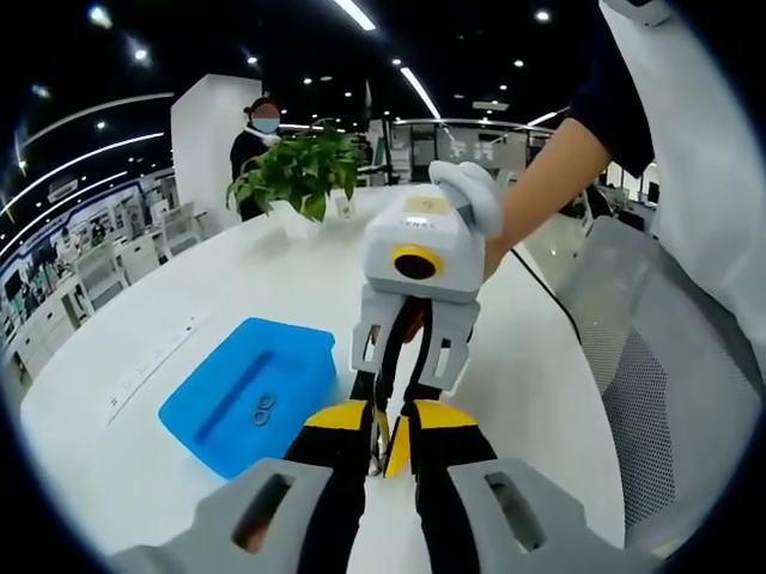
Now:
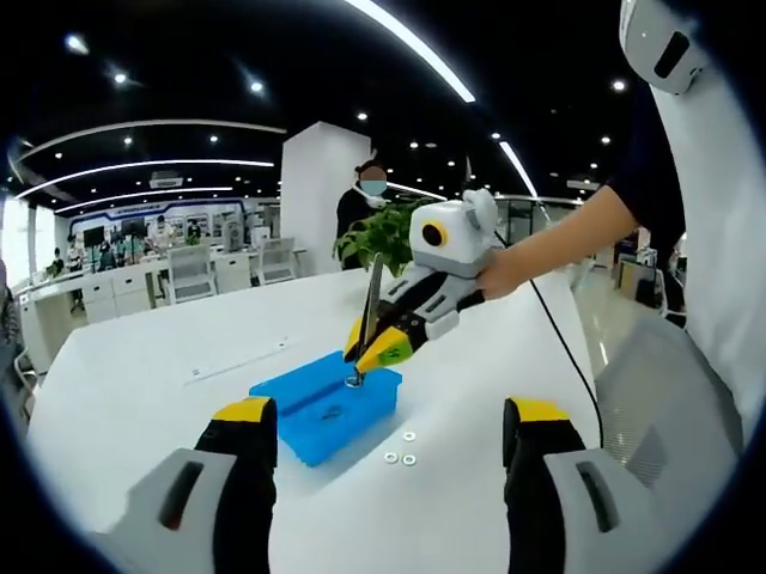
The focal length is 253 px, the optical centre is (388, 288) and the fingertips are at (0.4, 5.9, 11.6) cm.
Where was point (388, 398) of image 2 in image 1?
[323, 367]
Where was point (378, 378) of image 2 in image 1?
[305, 342]
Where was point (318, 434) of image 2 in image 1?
[250, 441]
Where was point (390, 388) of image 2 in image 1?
[323, 352]
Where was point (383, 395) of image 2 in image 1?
[316, 363]
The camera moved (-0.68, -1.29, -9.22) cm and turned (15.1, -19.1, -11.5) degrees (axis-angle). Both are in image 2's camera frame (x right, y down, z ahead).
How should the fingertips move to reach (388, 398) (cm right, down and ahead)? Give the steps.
In image 1: (323, 367)
Lens distortion: too large to triangulate
Depth: about 30.2 cm
Right of the camera: about 0.0 cm
Down from the camera: about 14.1 cm
Offset = (right, down, depth) - fingertips = (0.0, 14.1, 30.2) - (0.4, 5.9, 11.6) = (-0.4, 8.2, 18.6) cm
Between the fingers? no
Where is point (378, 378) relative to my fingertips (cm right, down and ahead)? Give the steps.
In image 1: (305, 342)
Lens distortion: too large to triangulate
Depth: about 33.8 cm
Right of the camera: about -1.3 cm
Down from the camera: about 12.6 cm
Offset = (right, down, depth) - fingertips = (-1.3, 12.6, 33.8) - (0.4, 5.9, 11.6) = (-1.7, 6.7, 22.2) cm
Between the fingers? no
